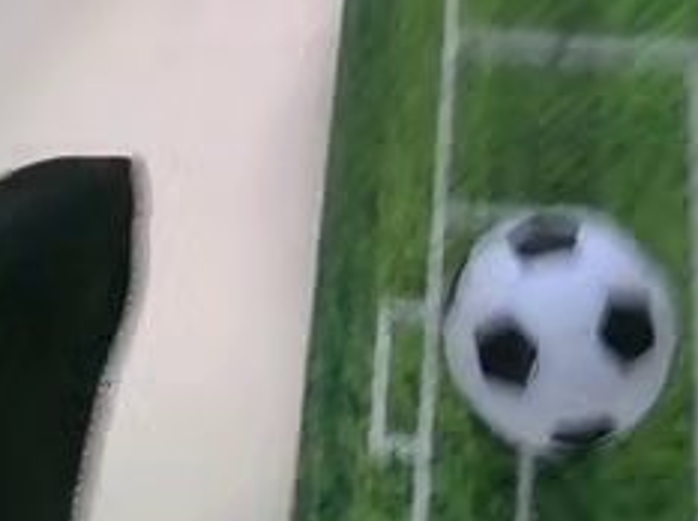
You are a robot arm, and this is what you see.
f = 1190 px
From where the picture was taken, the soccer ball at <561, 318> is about 11.9 centimeters away.
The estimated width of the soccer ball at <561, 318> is 2.4 centimeters.
